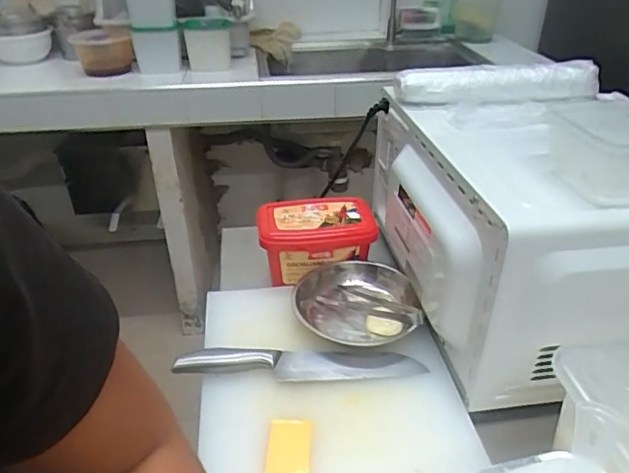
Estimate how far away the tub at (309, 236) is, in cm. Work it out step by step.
Edges: (257, 235), (378, 235)
Real size across the view ≈ 17.1 cm
Size in the image = 378 - 257 = 121 px
Focal length ≈ 520 px
Depth = focal length * real size / size in the image = 520 * 17.1 / 121 = 73.5 cm
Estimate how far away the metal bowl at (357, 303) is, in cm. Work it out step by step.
Edges: (292, 303), (420, 304)
Real size across the view ≈ 16.5 cm
Size in the image = sqrt((420 - 292)^2 + (304 - 303)^2) = 128 px
Depth = focal length * real size / size in the image = 520 * 16.5 / 128 = 67.0 cm
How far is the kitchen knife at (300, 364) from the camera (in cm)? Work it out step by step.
Edges: (174, 362), (427, 369)
Real size across the view ≈ 28.3 cm
Size in the image = sqrt((427 - 174)^2 + (369 - 362)^2) = 253 px
Depth = focal length * real size / size in the image = 520 * 28.3 / 253 = 58.2 cm
